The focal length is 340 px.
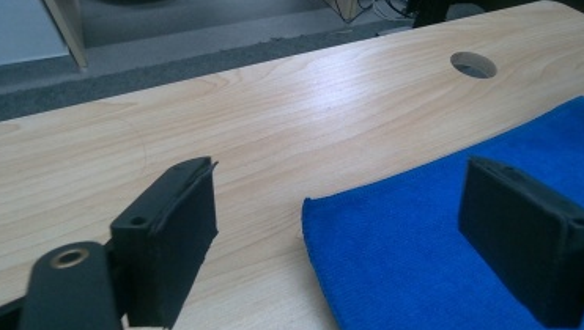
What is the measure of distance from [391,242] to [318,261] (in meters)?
0.052

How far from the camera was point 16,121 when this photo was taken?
274mm

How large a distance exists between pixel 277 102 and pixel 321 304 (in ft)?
0.575

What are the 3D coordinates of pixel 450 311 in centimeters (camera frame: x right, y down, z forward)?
(9.0, 8.3, 19.1)

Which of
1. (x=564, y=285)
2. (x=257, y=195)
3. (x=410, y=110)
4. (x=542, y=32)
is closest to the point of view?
(x=564, y=285)

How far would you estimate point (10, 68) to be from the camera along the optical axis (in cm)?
113.9

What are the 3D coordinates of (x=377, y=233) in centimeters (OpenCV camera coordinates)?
(5.5, 4.4, 22.2)

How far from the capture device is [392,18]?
161.3cm

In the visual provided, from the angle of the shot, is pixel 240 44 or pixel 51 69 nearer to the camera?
pixel 51 69

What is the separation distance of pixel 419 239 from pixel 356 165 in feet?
0.233

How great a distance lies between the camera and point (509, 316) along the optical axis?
0.190 metres

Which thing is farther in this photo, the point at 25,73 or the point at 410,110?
the point at 25,73

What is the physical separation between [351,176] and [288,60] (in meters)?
0.156

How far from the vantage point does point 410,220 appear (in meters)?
0.229

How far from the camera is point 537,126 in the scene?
28.1cm

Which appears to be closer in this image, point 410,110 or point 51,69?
point 410,110

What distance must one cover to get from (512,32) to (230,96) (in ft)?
1.180

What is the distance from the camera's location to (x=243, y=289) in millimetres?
197

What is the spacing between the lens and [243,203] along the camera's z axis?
0.770ft

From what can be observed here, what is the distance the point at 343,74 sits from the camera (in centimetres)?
33.5

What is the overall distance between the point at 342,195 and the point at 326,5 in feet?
5.441

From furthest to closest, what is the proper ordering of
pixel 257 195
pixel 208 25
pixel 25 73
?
1. pixel 208 25
2. pixel 25 73
3. pixel 257 195

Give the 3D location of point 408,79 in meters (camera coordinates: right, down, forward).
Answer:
(0.116, -0.086, 0.335)
